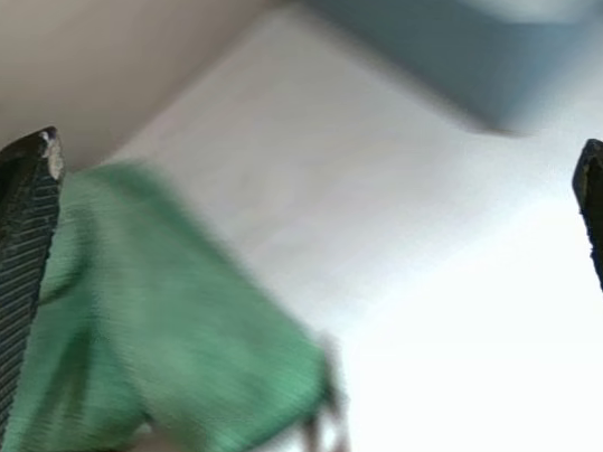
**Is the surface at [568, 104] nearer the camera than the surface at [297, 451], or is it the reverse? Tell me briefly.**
The surface at [297, 451].

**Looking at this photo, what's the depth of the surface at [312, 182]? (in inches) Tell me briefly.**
Around 15.9in.

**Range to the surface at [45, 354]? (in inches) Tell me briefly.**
Somewhere near 12.5in.

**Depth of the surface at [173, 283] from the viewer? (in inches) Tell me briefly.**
Approximately 12.1in.

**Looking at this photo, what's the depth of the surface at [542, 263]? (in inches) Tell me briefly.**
It's roughly 14.9in from the lens.

